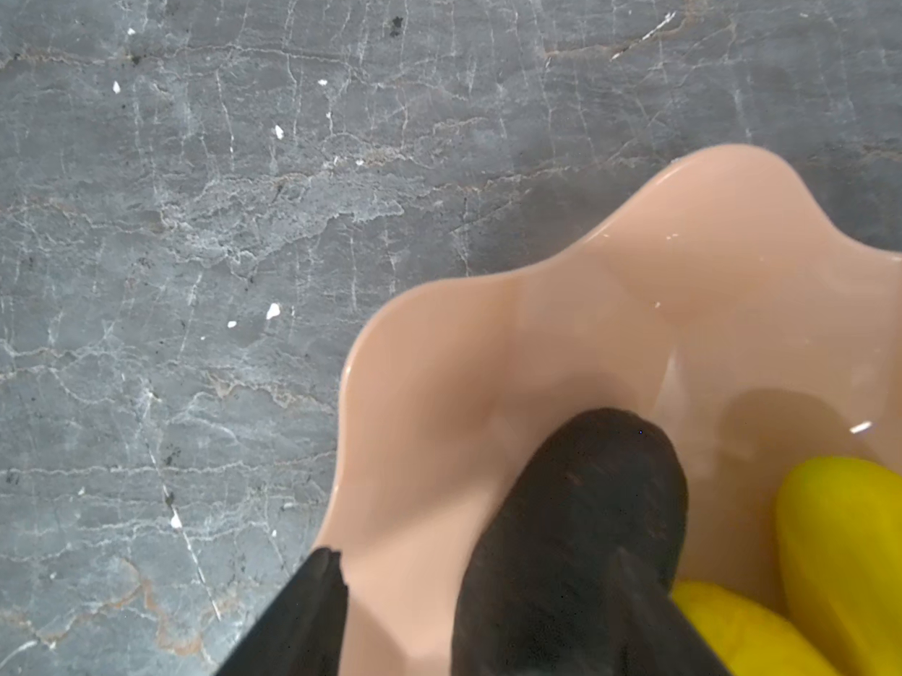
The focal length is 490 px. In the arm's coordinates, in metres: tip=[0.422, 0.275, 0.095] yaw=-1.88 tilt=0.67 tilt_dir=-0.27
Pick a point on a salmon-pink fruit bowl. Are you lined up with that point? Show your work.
Salmon-pink fruit bowl: pixel (711, 222)
Going straight down, the gripper lands at: (482, 508)
Offset right in the image ≈ 0.063 m
Offset up in the image ≈ 0.074 m
Image right, in the arm's axes = (cos(yaw), sin(yaw)) = (cos(-1.88), sin(-1.88)) = (-0.304, -0.953)
Image up, in the arm's axes = (-sin(yaw), cos(yaw)) = (0.953, -0.304)
Move = offset right × image right + offset up × image up = 0.063 × (-0.304, -0.953) + 0.074 × (0.953, -0.304) = (0.051, -0.083) m
Target = tip + move = (0.422, 0.275) + (0.051, -0.083) = (0.473, 0.192) m
Length of the move = √(0.051² + (-0.083)²) = 0.097 m
Lined up (within 0.02 m)? 0.097 ≥ 0.02, so no
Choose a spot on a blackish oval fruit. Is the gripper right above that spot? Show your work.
Blackish oval fruit: pixel (592, 500)
Going straight down, the gripper lands at: (482, 508)
Offset right in the image ≈ 0.029 m
Offset up in the image ≈ 0.006 m
Image right, in the arm's axes = (cos(yaw), sin(yaw)) = (cos(-1.88), sin(-1.88)) = (-0.304, -0.953)
Image up, in the arm's axes = (-sin(yaw), cos(yaw)) = (0.953, -0.304)
Move = offset right × image right + offset up × image up = 0.029 × (-0.304, -0.953) + 0.006 × (0.953, -0.304) = (-0.003, -0.029) m
Target = tip + move = (0.422, 0.275) + (-0.003, -0.029) = (0.419, 0.246) m
Length of the move = √((-0.003)² + (-0.029)²) = 0.029 m
Lined up (within 0.02 m)? 0.029 ≥ 0.02, so no
